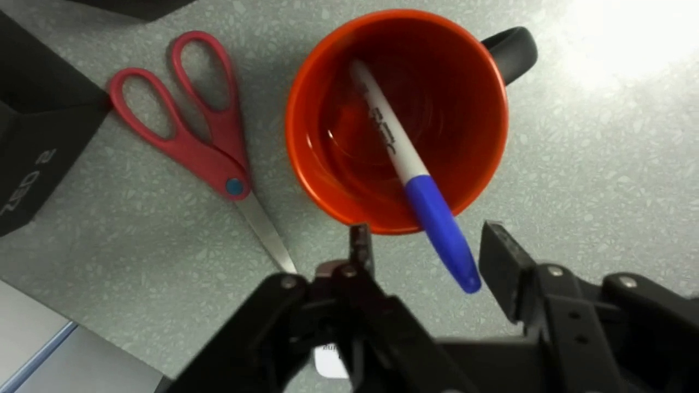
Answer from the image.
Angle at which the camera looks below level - 73°
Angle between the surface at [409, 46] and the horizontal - 82°
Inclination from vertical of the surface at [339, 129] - 84°
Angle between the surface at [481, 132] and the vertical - 6°
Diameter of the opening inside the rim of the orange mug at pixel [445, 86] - 7.8 centimeters
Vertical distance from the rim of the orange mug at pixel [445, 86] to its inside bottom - 8.0 centimeters
